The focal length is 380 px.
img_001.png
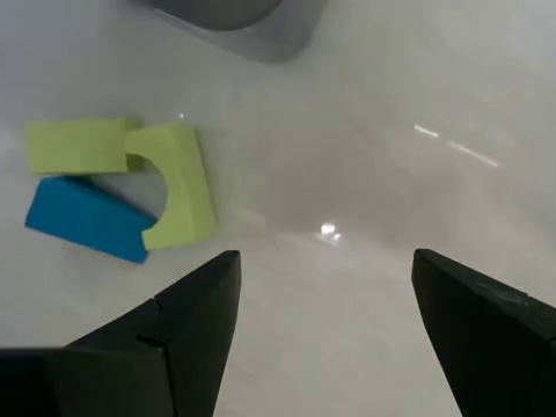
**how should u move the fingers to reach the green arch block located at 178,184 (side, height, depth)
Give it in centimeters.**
6.9 to the left; 0.3 up; 7.8 forward

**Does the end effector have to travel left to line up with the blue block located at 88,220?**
yes

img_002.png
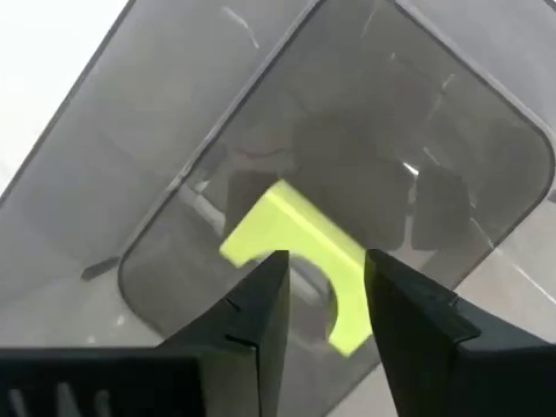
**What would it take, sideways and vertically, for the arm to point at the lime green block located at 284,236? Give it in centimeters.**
1.6 to the left; 0.1 up

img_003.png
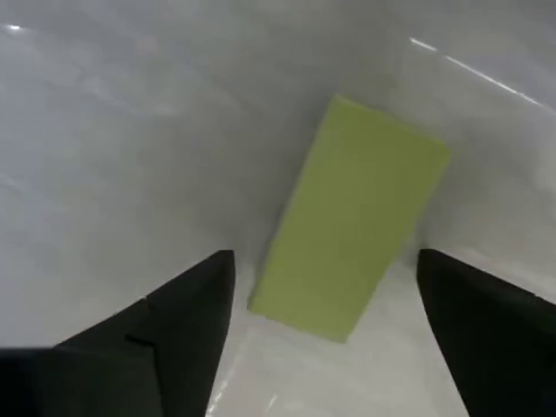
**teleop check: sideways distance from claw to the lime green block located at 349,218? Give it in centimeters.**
0.3 to the right

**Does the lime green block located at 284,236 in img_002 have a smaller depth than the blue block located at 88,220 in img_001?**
yes

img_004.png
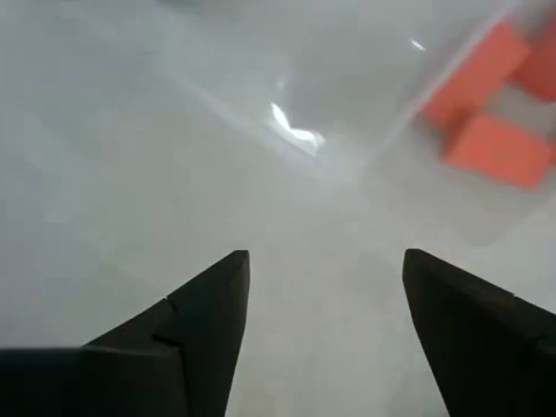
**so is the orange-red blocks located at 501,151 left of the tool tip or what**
no

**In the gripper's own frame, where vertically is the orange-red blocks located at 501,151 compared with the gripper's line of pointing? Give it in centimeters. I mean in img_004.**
1.3 up

